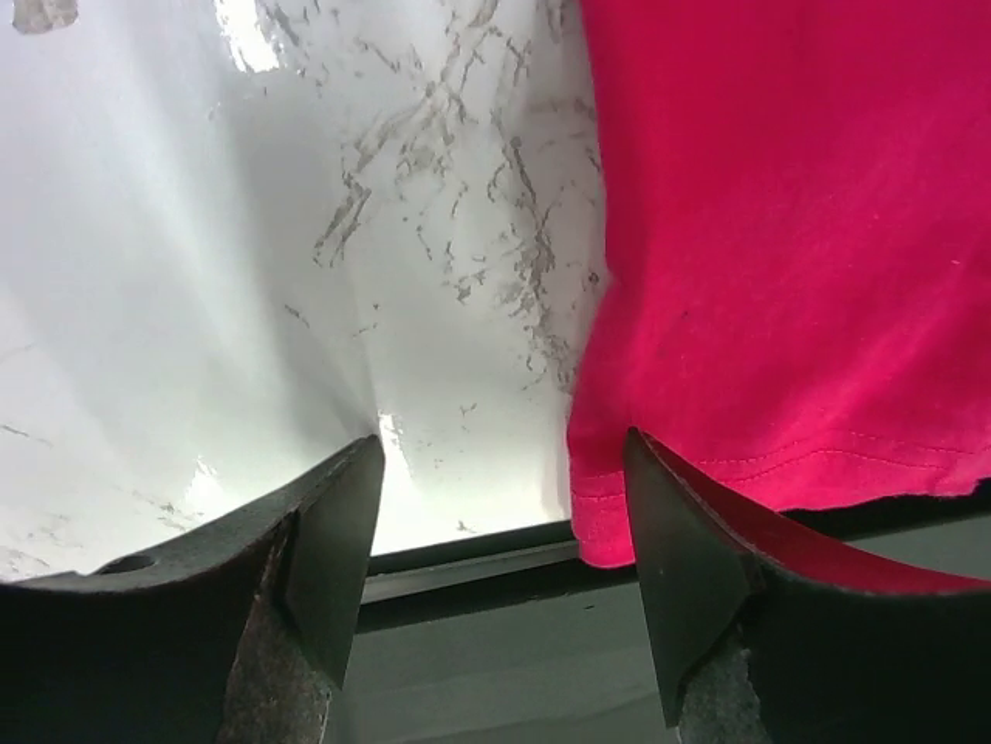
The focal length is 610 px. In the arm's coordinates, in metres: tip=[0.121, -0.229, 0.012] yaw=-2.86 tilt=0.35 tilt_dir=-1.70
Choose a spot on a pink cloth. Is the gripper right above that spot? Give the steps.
Pink cloth: pixel (793, 329)
Going straight down, the gripper lands at: (494, 435)
Gap right in the image ~ 0.069 m
Gap up in the image ~ 0.030 m
Image right, in the arm's axes = (cos(yaw), sin(yaw)) = (cos(-2.86), sin(-2.86)) = (-0.961, -0.278)
Image up, in the arm's axes = (-sin(yaw), cos(yaw)) = (0.278, -0.961)
Move = gap right * image right + gap up * image up = 0.069 * (-0.961, -0.278) + 0.030 * (0.278, -0.961) = (-0.058, -0.048) m
Goal = tip + move = (0.121, -0.229) + (-0.058, -0.048) = (0.063, -0.277) m
Distance to move = sqrt((-0.058)**2 + (-0.048)**2) = 0.075 m
Lined up (within 0.02 m)? 0.075 >= 0.02, so no
